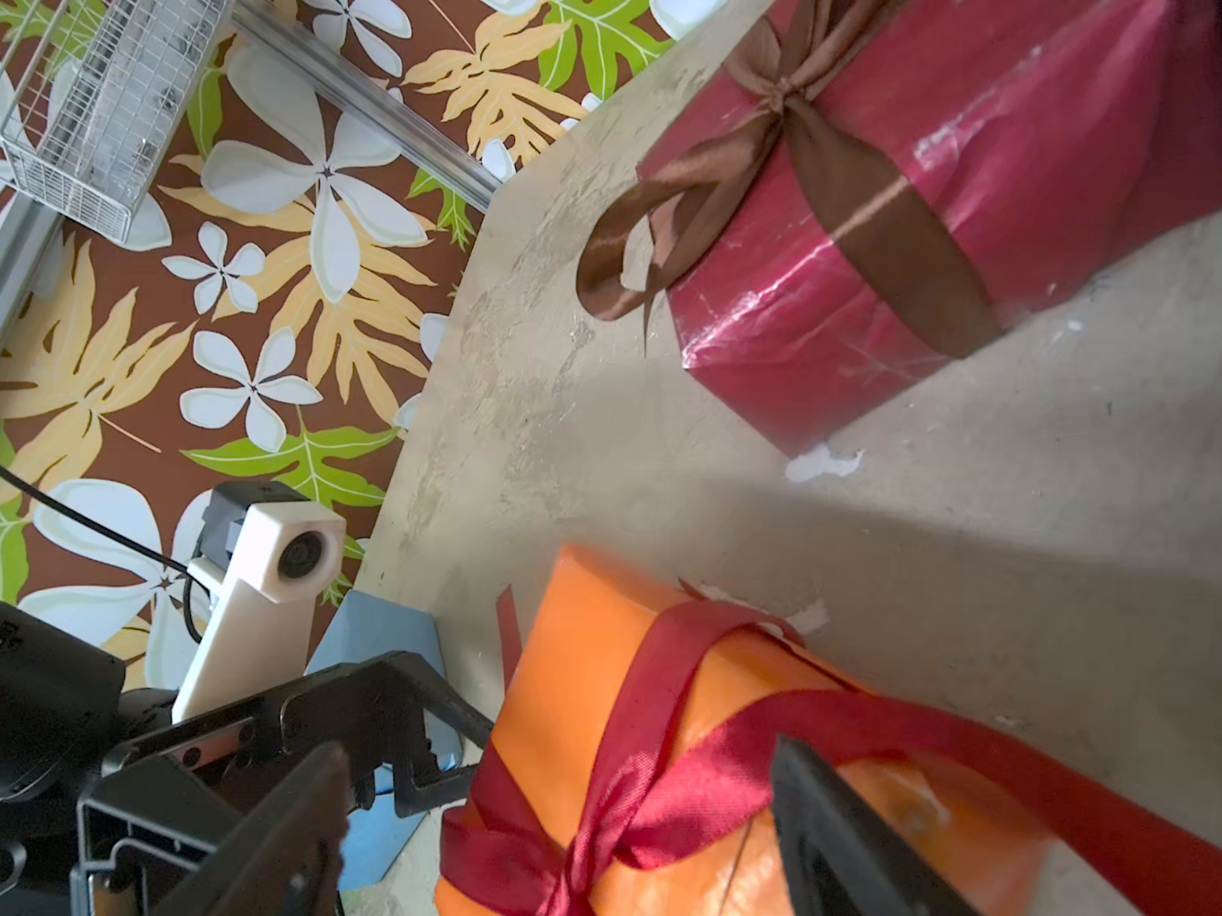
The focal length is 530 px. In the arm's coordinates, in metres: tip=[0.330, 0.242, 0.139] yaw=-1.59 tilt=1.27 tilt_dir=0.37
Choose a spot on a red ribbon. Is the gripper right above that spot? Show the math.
Red ribbon: pixel (657, 814)
Where the gripper would land: (707, 793)
Gap right in the image ≈ -0.015 m
Gap up in the image ≈ -0.002 m
Image right, in the arm's axes = (cos(yaw), sin(yaw)) = (cos(-1.59), sin(-1.59)) = (-0.019, -1.000)
Image up, in the arm's axes = (-sin(yaw), cos(yaw)) = (1.000, -0.019)
Move = gap right · image right + gap up · image up = -0.015 · (-0.019, -1.000) + (-0.002) · (1.000, -0.019) = (-0.002, 0.015) m
Target = tip + move = (0.330, 0.242) + (-0.002, 0.015) = (0.328, 0.257) m
Distance to move = √((-0.002)² + 0.015²) = 0.015 m
Lined up (within 0.02 m)? 0.015 < 0.02, so yes
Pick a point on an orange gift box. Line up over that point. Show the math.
Orange gift box: pixel (714, 895)
Where the gripper would land: (707, 793)
Gap right in the image ≈ -0.005 m
Gap up in the image ≈ -0.017 m
Image right, in the arm's axes = (cos(yaw), sin(yaw)) = (cos(-1.59), sin(-1.59)) = (-0.019, -1.000)
Image up, in the arm's axes = (-sin(yaw), cos(yaw)) = (1.000, -0.019)
Move = gap right · image right + gap up · image up = -0.005 · (-0.019, -1.000) + (-0.017) · (1.000, -0.019) = (-0.017, 0.005) m
Target = tip + move = (0.330, 0.242) + (-0.017, 0.005) = (0.313, 0.247) m
Distance to move = √((-0.017)² + 0.005²) = 0.018 m
Already lined up (within 0.02 m)? 0.018 < 0.02, so yes
